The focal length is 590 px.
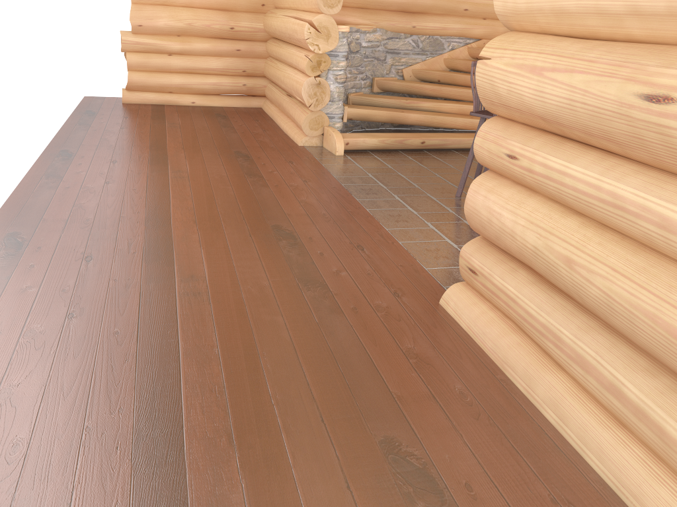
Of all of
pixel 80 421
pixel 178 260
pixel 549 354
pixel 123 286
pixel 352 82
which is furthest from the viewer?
pixel 352 82

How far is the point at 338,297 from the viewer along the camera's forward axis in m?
3.69

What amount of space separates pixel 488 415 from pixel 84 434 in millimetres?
1746

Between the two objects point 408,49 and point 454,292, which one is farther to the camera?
point 408,49

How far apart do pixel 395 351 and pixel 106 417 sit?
57.1 inches

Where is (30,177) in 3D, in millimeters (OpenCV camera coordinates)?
(-2927, -726, 5577)

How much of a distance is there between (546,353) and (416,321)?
0.80m

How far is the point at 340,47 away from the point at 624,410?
6.07 meters

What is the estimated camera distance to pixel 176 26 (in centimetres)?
946

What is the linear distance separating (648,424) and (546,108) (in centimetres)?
142

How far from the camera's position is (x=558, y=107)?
2.62 metres

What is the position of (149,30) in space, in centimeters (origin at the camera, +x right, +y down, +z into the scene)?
(-303, -359, 940)

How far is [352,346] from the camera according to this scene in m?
3.16

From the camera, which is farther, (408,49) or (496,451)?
(408,49)

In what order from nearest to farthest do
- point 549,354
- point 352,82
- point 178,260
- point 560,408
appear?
point 560,408
point 549,354
point 178,260
point 352,82

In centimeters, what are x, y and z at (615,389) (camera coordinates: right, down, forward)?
(113, 55, 238)

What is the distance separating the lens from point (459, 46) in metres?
9.10

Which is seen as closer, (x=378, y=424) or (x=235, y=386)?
(x=378, y=424)

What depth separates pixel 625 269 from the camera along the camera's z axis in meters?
2.31

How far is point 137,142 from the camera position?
7.20 m

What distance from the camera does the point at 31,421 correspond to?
2.43 metres

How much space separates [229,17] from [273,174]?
467cm

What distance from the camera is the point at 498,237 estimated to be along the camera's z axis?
3170 millimetres
